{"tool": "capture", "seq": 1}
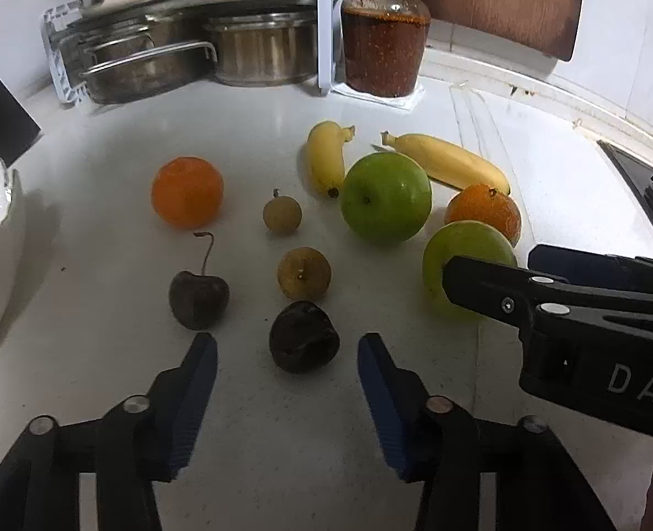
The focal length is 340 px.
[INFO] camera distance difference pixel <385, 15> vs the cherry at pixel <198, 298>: 13.6 cm
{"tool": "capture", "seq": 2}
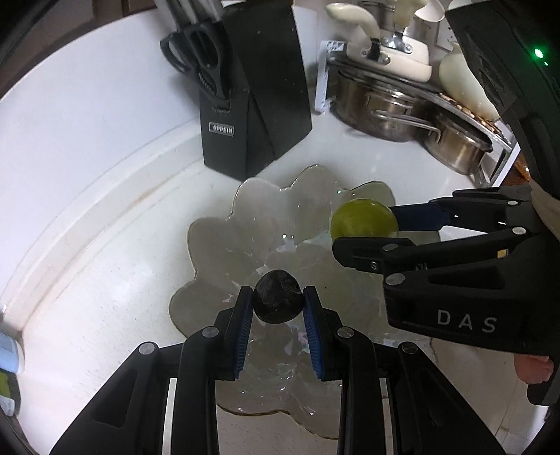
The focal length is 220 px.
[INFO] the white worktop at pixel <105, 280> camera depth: 18.7 cm
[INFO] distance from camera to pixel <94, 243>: 21.5 cm
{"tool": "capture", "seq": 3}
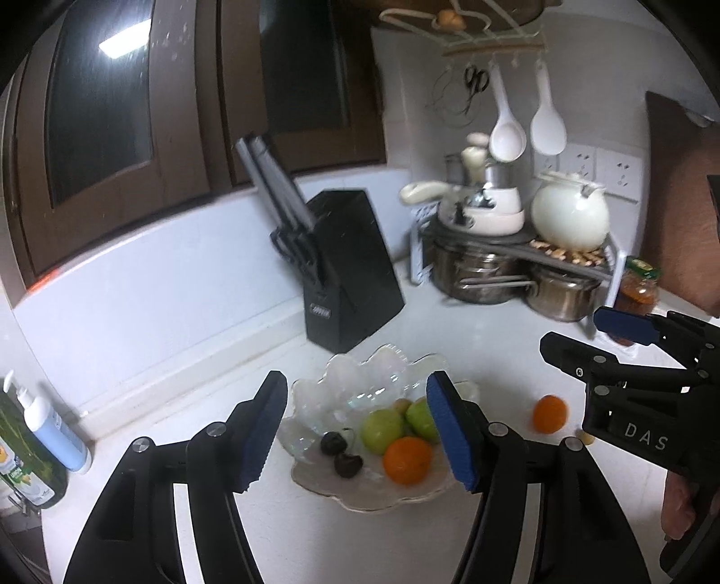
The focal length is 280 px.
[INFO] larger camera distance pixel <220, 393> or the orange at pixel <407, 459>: Pixel <220, 393>
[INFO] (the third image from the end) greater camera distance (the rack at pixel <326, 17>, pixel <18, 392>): The rack at pixel <326, 17>
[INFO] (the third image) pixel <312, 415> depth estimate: 28.1 cm
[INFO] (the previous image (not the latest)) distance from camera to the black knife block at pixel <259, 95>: 19.0 cm
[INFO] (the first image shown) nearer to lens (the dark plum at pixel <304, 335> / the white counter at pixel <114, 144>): The dark plum
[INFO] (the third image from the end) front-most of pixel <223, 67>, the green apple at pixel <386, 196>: The green apple at pixel <386, 196>
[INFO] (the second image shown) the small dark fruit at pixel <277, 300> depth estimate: 10.7 cm
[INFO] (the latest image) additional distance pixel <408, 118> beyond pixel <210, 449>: 43.0 cm
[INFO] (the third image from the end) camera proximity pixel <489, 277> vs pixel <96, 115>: Pixel <489, 277>
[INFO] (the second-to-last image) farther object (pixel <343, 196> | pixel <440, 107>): Pixel <440, 107>
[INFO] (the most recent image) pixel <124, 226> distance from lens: 27.3 cm
